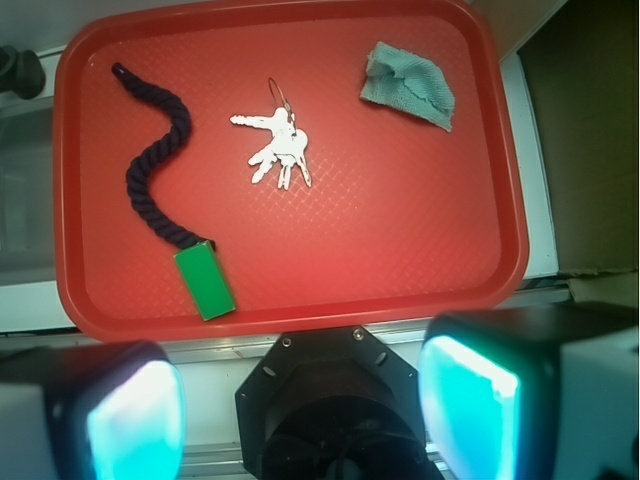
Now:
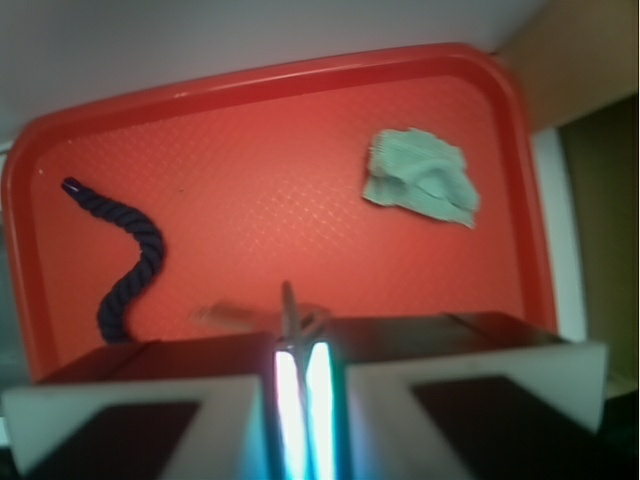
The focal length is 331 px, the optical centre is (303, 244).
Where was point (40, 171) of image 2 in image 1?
[91, 64]
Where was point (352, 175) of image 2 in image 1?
[353, 82]
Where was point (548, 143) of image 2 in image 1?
[515, 76]
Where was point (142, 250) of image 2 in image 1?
[173, 124]
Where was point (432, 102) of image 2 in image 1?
[419, 34]
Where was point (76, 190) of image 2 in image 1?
[122, 72]
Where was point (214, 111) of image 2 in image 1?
[243, 27]
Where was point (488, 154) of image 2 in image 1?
[464, 77]
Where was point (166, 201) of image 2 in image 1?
[196, 92]
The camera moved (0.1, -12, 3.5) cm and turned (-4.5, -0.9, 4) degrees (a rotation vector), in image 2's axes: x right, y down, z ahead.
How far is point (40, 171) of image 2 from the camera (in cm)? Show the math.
Match in image 1: (91, 64)
Lens distortion: too large to triangulate
Depth by eye ≈ 24.6 cm
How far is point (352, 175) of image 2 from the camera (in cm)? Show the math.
Match in image 1: (353, 82)
Lens distortion: small
Corrected for the turn = (353, 82) rotated by (4.5, 0.9, -4) degrees = (348, 45)
Parallax in y = 45 - 175 = -130 px
Pixels from centre = 45 - 244 = -199 px
Depth = (focal length * move down - pixels from centre * move ahead) / parallax = (331 * (-12) - (-199) * 3.5) / (-130) = (-3972 - (-696.5)) / (-130) = -3275.5 / (-130) = 25.2 cm
